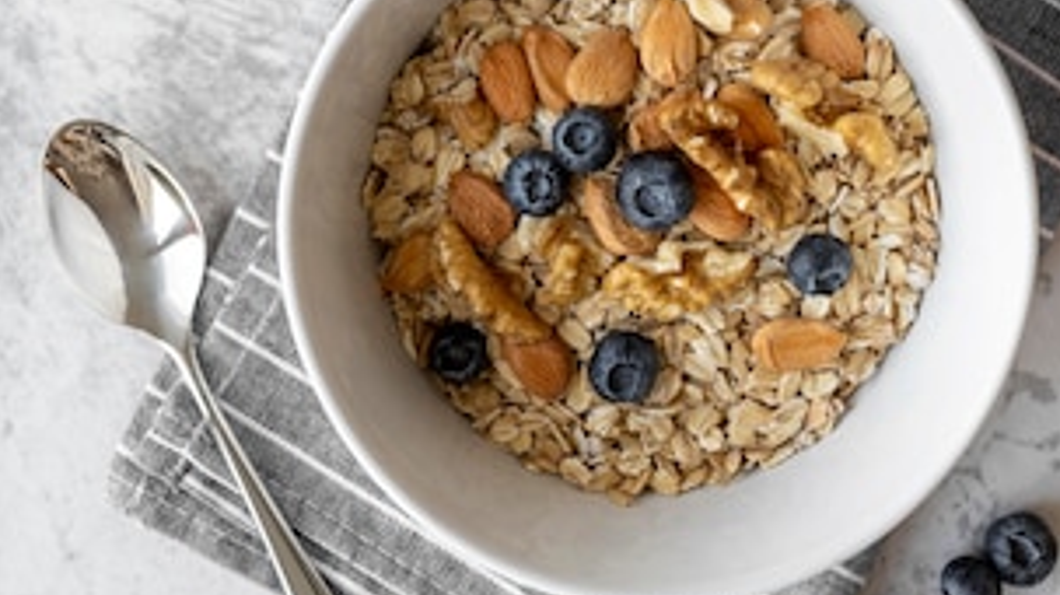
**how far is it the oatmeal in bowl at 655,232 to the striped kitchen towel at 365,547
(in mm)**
Approx. 103 mm.

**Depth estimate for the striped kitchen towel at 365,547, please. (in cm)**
Approx. 70.0 cm.

